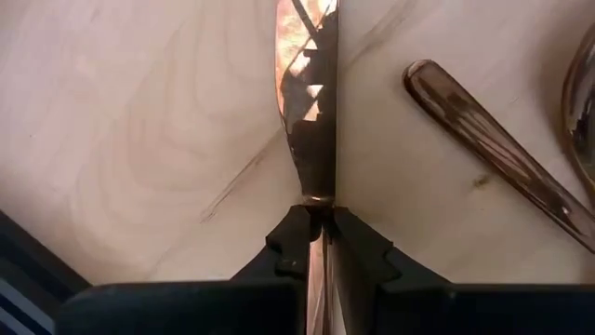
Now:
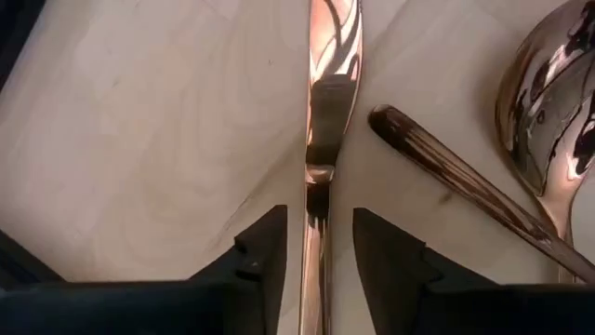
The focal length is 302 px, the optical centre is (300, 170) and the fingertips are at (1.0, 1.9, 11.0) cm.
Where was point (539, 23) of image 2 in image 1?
out of view
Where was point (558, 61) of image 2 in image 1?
out of view
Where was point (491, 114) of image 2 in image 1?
[555, 84]
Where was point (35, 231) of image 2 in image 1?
[4, 184]
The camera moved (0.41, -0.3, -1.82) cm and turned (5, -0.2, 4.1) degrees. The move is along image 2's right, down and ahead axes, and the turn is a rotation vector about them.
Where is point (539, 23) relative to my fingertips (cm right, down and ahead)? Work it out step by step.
Match in image 1: out of view, so can't triangulate
Depth by eye ~ 9.4 cm
Right of the camera = (x - centre x) * depth / focal length = (539 - 300) * 9.4 / 302 = 7.4 cm
Down from the camera = (y - centre y) * depth / focal length = (23 - 170) * 9.4 / 302 = -4.6 cm
Offset = (right, down, depth) - fingertips = (7.4, -4.6, 9.4) - (1.0, 1.9, 11.0) = (6.4, -6.5, -1.6) cm
Between the fingers? no
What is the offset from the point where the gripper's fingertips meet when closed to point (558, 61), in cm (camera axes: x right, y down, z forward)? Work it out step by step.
Match in image 1: out of view, so can't triangulate
Depth by eye ~ 9.1 cm
Right of the camera = (x - centre x) * depth / focal length = (558 - 300) * 9.1 / 302 = 7.8 cm
Down from the camera = (y - centre y) * depth / focal length = (61 - 170) * 9.1 / 302 = -3.3 cm
Offset = (right, down, depth) - fingertips = (7.8, -3.3, 9.1) - (1.0, 1.9, 11.0) = (6.8, -5.2, -1.9) cm
Between the fingers? no
